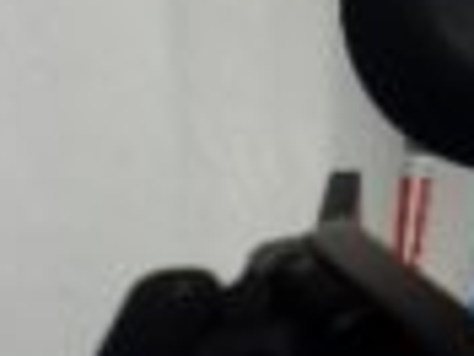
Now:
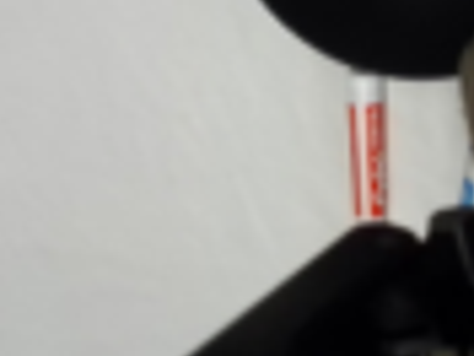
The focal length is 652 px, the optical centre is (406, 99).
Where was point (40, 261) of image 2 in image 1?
[62, 303]
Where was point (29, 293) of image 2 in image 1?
[44, 334]
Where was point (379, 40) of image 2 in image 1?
[457, 132]
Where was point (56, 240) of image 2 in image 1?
[84, 283]
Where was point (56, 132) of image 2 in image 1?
[103, 180]
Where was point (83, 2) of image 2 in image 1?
[153, 63]
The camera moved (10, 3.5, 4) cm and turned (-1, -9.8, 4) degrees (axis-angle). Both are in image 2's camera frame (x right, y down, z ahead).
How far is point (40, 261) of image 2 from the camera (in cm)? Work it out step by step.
Same point in image 1: (62, 303)
Lens distortion: small
Corrected for the turn = (62, 303) rotated by (1, 9.8, -4) degrees = (208, 295)
Parallax in x = 208 − 40 = 168 px
Pixels from centre = 208 − 406 = -198 px
Depth = (focal length × move right − pixels from centre × move ahead) / parallax = (652 × 10 − (-198) × 4) / 168 = (6520 − (-792)) / 168 = 7312 / 168 = 43.5 cm
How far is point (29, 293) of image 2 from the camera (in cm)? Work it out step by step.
Same point in image 1: (44, 334)
Lens distortion: small
Corrected for the turn = (44, 334) rotated by (1, 9.8, -4) degrees = (195, 324)
Parallax in x = 195 − 29 = 166 px
Pixels from centre = 195 − 406 = -211 px
Depth = (focal length × move right − pixels from centre × move ahead) / parallax = (652 × 10 − (-211) × 4) / 166 = (6520 − (-844)) / 166 = 7364 / 166 = 44.4 cm
